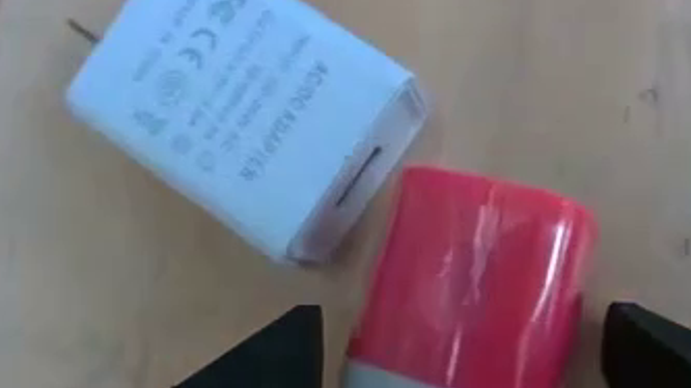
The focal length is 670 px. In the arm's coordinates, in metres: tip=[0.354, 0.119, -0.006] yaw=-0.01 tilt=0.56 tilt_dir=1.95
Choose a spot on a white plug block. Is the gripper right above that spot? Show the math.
White plug block: at (233, 88)
Going straight down, the gripper lands at: (480, 336)
Gap right in the picture ≈ -0.034 m
Gap up in the picture ≈ 0.038 m
Picture right, in the arm's axes = (cos(yaw), sin(yaw)) = (cos(-0.01), sin(-0.01)) = (1.000, -0.010)
Picture up, in the arm's axes = (-sin(yaw), cos(yaw)) = (0.010, 1.000)
Move = gap right × picture right + gap up × picture up = -0.034 × (1.000, -0.010) + 0.038 × (0.010, 1.000) = (-0.034, 0.038) m
Goal = tip + move = (0.354, 0.119) + (-0.034, 0.038) = (0.320, 0.157) m
Length of the move = √((-0.034)² + 0.038²) = 0.051 m
Lined up (within 0.02 m)? 0.051 ≥ 0.02, so no
